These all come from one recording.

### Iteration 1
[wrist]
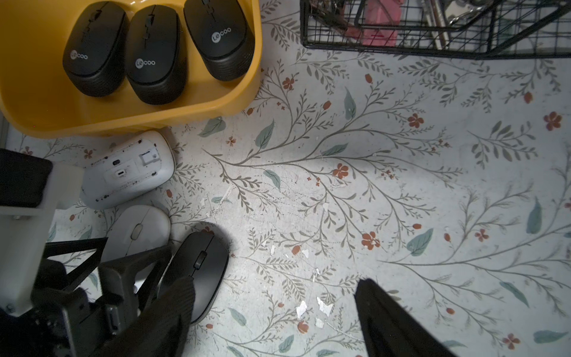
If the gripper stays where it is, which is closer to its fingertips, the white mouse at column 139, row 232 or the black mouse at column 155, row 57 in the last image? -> The white mouse.

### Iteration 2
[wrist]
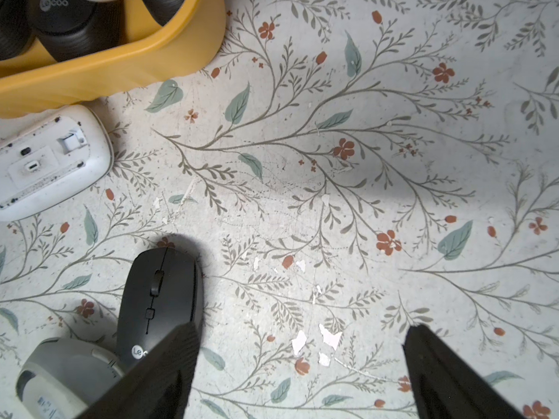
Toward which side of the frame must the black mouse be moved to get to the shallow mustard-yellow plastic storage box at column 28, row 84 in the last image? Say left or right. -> Left.
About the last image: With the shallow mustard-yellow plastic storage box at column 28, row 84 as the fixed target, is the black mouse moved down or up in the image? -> Up.
